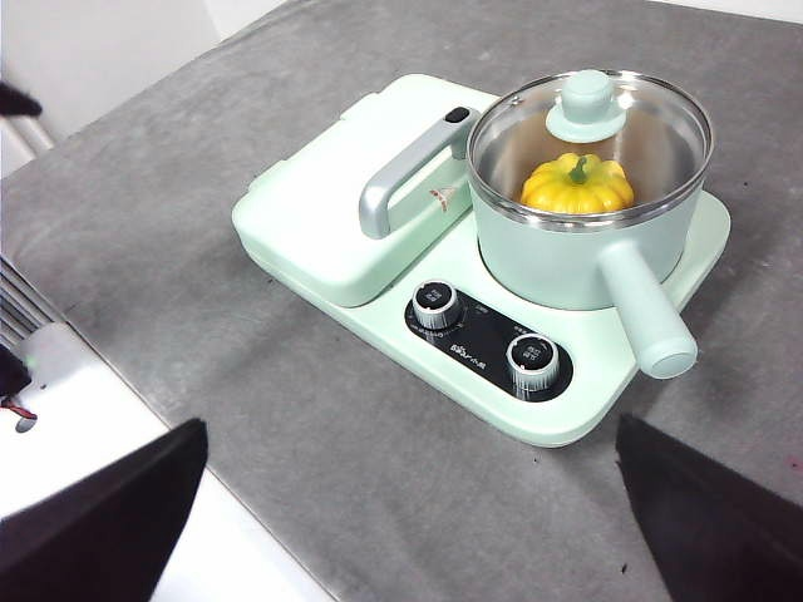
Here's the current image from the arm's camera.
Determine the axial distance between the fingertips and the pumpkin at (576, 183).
30.7cm
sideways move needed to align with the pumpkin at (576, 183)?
11.9cm to the right
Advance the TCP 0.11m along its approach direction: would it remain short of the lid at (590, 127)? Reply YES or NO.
YES
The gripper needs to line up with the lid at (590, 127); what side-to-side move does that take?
11.0cm to the right
